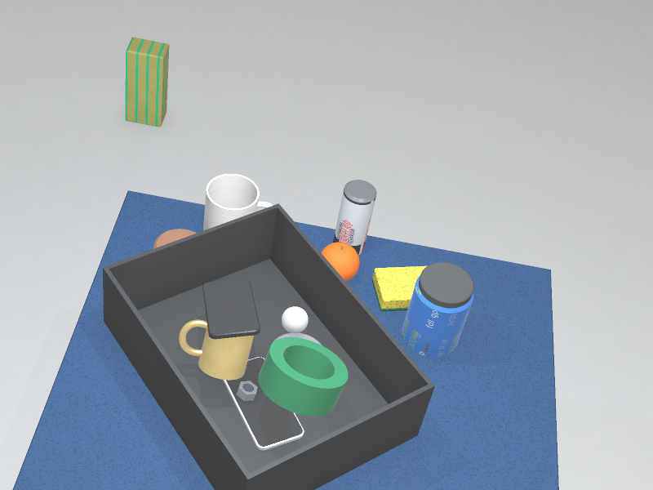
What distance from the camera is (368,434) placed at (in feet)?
4.71

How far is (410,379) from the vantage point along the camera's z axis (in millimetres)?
1491

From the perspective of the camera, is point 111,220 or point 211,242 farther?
point 111,220

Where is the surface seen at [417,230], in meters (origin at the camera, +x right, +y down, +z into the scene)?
(0.252, -0.040, 2.942)

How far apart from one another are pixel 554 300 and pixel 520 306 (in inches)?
43.99

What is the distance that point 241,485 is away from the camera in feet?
4.40

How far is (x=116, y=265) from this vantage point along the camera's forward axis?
60.18 inches

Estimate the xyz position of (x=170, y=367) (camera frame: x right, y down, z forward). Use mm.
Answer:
(-208, 163, 1419)

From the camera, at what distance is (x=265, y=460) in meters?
1.47

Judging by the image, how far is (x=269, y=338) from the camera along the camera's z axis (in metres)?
1.62

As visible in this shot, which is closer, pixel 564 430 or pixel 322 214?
pixel 564 430

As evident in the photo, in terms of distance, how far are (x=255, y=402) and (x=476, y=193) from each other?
5.544 ft

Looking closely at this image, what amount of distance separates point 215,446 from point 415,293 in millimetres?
397

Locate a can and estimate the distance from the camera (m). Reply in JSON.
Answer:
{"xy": [355, 214], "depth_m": 1.696}

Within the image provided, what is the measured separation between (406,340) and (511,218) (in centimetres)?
145.8

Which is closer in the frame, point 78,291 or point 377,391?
point 377,391

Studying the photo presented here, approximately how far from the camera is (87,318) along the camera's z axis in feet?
5.27

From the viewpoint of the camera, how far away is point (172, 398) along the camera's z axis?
145.4 cm
